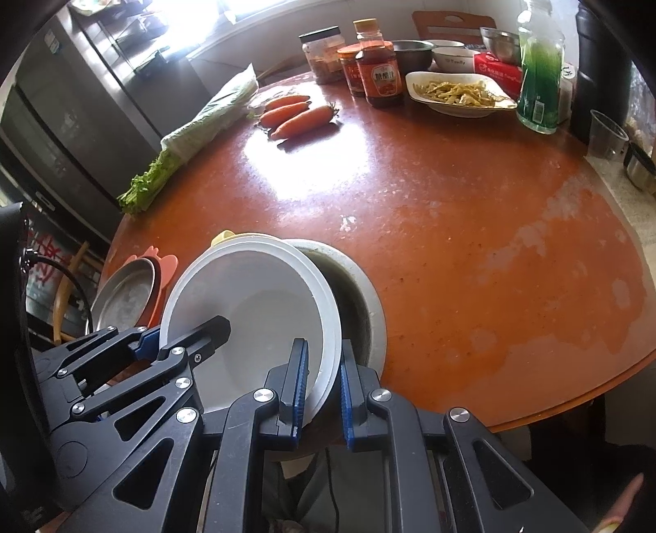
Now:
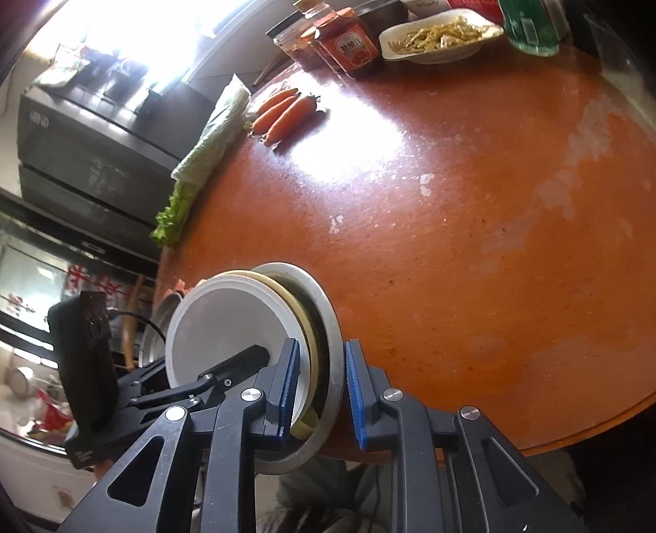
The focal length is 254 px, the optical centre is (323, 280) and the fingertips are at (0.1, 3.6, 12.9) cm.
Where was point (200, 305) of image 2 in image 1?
[220, 266]
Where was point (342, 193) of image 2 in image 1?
[355, 199]
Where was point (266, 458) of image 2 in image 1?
[275, 458]
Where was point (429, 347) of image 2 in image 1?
[435, 335]
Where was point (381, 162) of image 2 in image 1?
[394, 181]
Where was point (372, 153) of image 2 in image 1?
[385, 172]
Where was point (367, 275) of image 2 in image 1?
[379, 271]
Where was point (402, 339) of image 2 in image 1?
[412, 327]
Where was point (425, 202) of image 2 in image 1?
[433, 222]
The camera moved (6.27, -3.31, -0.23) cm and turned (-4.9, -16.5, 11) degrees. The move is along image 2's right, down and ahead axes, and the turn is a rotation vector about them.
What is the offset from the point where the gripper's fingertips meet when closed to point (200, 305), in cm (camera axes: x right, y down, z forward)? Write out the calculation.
Match in image 1: (220, 266)
Lens distortion: small
Corrected for the turn = (220, 266) rotated by (4.9, 16.5, -11) degrees = (295, 258)
Shift in x = 295 − 200 = 95 px
Pixels from centre = 295 − 323 = -28 px
Depth = (focal length × move right − pixels from centre × move ahead) ÷ shift = (254 × 6.27 − (-28) × (-0.23)) ÷ 95 = (1592.58 − 6.44) ÷ 95 = 1586.14 ÷ 95 = 16.7 cm
Right of the camera ≈ -9.0 cm
Down from the camera ≈ 1.8 cm
From the fingertips = (right, down, depth) − fingertips = (-9.0, 1.8, 16.7) − (0.1, 3.6, 12.9) = (-9.1, -1.8, 3.8) cm
Would the fingertips close on that exact spot? no
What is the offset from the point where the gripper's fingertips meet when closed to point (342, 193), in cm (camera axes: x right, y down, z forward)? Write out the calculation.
Match in image 1: (355, 199)
Lens distortion: small
Corrected for the turn = (355, 199) rotated by (4.9, 16.5, -11) degrees = (416, 154)
Shift in x = 416 − 342 = 74 px
Pixels from centre = 416 − 323 = 93 px
Depth = (focal length × move right − pixels from centre × move ahead) ÷ shift = (254 × 6.27 − 93 × (-0.23)) ÷ 74 = (1592.58 − (-21.39)) ÷ 74 = 1613.97 ÷ 74 = 21.8 cm
Right of the camera ≈ 1.7 cm
Down from the camera ≈ -7.8 cm
From the fingertips = (right, down, depth) − fingertips = (1.7, -7.8, 21.8) − (0.1, 3.6, 12.9) = (1.6, -11.4, 8.9) cm
Would the fingertips close on that exact spot? no
